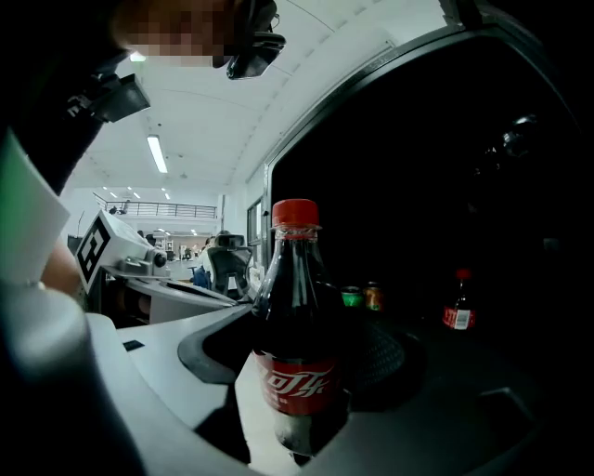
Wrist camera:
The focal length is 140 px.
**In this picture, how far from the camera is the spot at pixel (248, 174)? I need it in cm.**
285.8 centimeters

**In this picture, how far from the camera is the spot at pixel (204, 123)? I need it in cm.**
158.2 centimeters

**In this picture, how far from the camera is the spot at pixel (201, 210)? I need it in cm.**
445.9 centimeters

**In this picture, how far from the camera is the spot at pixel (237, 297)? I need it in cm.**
152.4 centimeters

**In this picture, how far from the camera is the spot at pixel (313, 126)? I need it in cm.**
13.2 centimeters

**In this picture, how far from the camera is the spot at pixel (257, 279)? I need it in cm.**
217.9 centimeters

